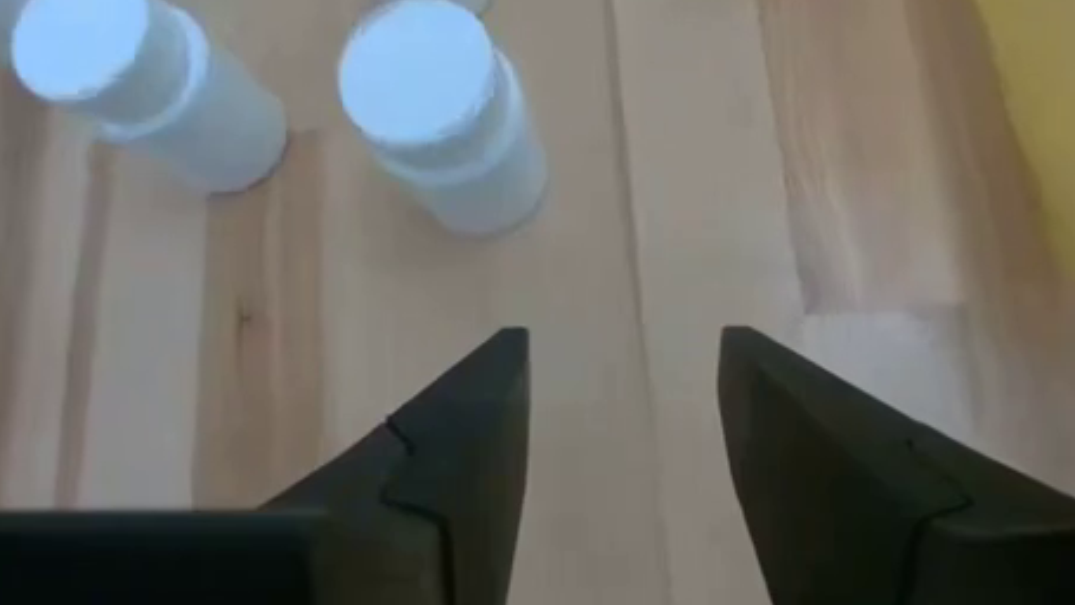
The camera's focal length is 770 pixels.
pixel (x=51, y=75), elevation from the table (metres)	0.07
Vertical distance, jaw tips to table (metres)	0.11
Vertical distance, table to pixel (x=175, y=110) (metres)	0.05
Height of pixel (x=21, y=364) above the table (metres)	0.00
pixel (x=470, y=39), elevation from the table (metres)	0.07
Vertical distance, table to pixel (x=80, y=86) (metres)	0.07
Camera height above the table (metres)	0.22
